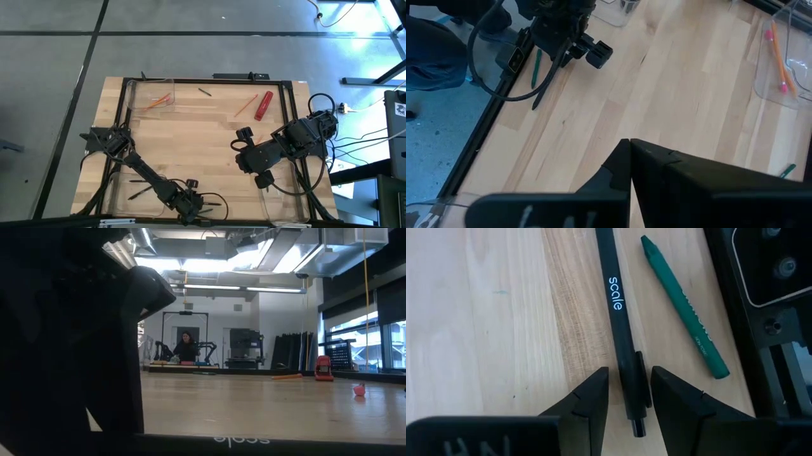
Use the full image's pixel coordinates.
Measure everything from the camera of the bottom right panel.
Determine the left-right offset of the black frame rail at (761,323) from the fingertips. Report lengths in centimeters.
right: 6.9 cm
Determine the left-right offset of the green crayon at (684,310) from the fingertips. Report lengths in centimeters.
right: 3.0 cm
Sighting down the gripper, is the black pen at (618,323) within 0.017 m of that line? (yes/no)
no
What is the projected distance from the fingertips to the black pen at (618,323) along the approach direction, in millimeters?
~10 mm
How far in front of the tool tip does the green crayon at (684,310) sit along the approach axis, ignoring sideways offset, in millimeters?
~15 mm
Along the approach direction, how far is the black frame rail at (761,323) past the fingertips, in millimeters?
~8 mm
